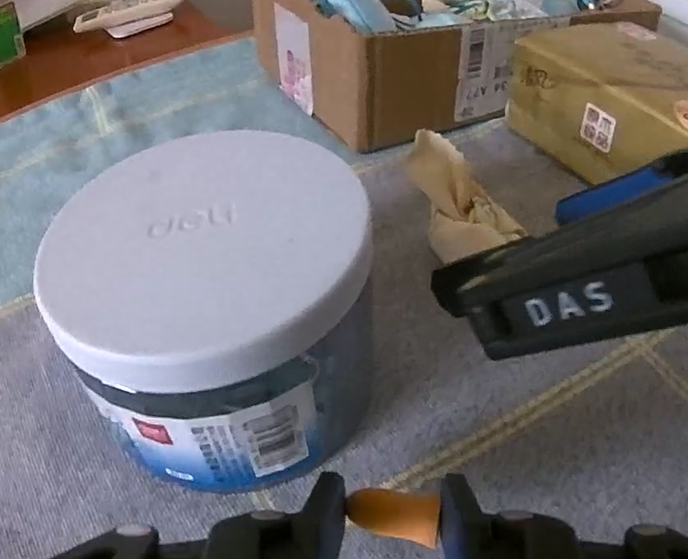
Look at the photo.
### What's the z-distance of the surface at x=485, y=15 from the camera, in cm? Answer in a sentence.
The camera is separated from the surface at x=485, y=15 by 33.8 centimeters.

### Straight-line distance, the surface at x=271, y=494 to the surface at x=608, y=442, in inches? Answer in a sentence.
Measured point to point, the surface at x=271, y=494 and the surface at x=608, y=442 are 4.4 inches apart.

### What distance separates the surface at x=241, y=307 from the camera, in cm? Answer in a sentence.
Along the camera's viewing axis, the surface at x=241, y=307 is 14.3 centimeters out.

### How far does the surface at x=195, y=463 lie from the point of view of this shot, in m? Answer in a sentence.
From where the picture was taken, the surface at x=195, y=463 is about 0.168 meters away.

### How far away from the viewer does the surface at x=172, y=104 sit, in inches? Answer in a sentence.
The surface at x=172, y=104 lies at roughly 14.5 inches from the camera.

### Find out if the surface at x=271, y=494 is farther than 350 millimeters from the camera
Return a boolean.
False

